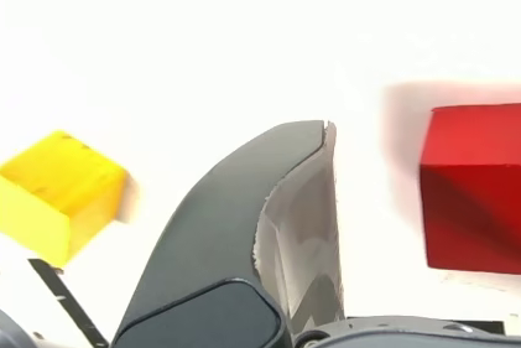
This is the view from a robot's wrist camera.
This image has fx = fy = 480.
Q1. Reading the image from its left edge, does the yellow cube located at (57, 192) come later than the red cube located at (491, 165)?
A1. no

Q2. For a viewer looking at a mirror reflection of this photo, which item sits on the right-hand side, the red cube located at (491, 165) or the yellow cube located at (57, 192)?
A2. the yellow cube

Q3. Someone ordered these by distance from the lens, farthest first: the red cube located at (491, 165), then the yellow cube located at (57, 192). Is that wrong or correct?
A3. wrong

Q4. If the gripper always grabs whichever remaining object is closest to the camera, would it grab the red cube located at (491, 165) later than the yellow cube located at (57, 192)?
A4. no

